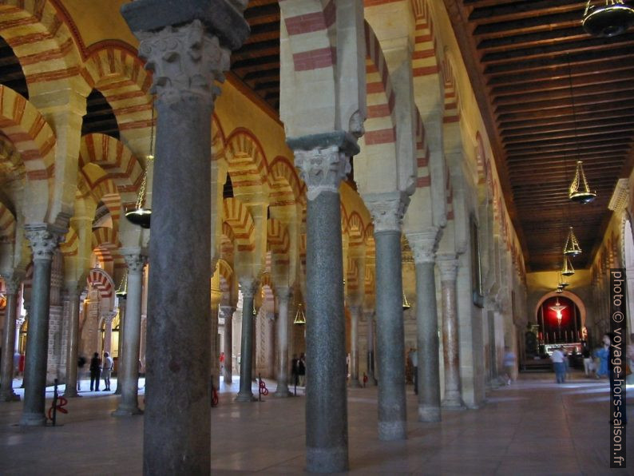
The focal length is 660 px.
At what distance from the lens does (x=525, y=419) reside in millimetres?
7168

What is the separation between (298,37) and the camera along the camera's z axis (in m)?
4.82

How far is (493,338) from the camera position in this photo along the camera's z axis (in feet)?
42.5

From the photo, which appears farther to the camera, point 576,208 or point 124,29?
point 576,208

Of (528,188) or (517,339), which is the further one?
(517,339)

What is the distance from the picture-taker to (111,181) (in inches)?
449

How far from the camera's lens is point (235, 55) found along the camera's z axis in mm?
9523

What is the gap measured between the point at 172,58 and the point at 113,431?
4.54m

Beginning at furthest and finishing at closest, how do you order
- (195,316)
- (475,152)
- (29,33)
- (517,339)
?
(517,339)
(475,152)
(29,33)
(195,316)

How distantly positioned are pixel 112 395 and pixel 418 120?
8307mm

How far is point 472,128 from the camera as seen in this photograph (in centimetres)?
1012

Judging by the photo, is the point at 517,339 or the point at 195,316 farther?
the point at 517,339

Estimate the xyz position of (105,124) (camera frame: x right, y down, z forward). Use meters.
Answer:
(-3.74, -2.01, 11.62)

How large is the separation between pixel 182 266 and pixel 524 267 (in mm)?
24597

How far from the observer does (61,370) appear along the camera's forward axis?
1631 centimetres

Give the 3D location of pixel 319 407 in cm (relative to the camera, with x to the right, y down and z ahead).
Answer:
(2, 106, 413)

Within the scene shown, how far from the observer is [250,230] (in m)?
11.5

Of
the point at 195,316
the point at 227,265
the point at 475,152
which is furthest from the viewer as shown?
the point at 227,265

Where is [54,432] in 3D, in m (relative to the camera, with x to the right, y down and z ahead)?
(-2.49, 1.85, 6.27)

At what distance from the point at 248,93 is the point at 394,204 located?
551 cm

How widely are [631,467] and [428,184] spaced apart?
14.0 ft

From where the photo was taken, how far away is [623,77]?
1017cm

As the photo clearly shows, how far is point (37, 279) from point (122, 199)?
2.52 metres
